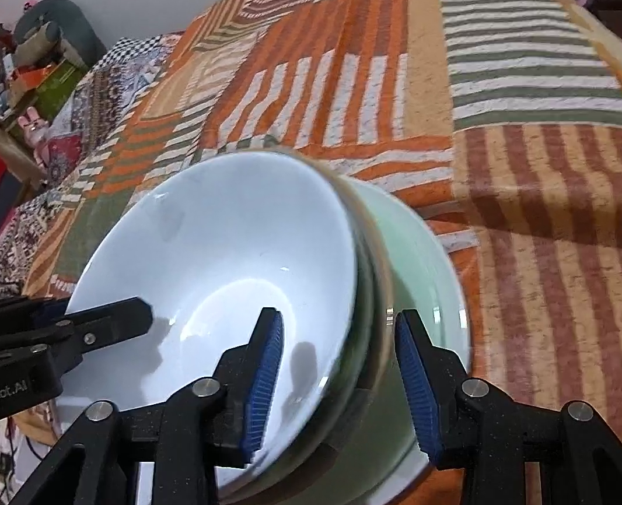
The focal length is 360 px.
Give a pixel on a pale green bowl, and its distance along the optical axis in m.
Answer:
[420,277], 0.155 m

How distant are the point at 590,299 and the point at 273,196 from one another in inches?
6.15

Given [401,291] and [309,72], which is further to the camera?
[309,72]

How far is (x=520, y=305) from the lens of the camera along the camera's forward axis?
0.150 meters

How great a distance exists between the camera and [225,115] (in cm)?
28.2

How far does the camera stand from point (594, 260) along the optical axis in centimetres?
14.0

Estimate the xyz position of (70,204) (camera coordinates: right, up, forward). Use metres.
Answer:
(-0.329, 0.059, 0.409)

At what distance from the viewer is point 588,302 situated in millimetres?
134

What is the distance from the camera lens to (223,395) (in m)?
0.076

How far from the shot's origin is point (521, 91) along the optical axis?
7.51 inches

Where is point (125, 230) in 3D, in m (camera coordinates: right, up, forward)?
(-0.093, 0.010, 0.164)

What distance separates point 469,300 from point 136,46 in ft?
3.582

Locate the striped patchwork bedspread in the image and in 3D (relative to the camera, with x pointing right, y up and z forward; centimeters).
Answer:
(548, 225), at (12.0, 1.2, 15.3)

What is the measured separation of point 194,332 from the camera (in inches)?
6.57

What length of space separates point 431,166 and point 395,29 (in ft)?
0.616

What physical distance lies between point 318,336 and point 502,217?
4.36 inches

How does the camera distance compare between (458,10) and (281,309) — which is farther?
(458,10)

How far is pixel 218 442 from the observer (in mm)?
66

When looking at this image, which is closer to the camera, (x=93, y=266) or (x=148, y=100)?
(x=93, y=266)

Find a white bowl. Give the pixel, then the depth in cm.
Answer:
(227, 254), 16.9 cm
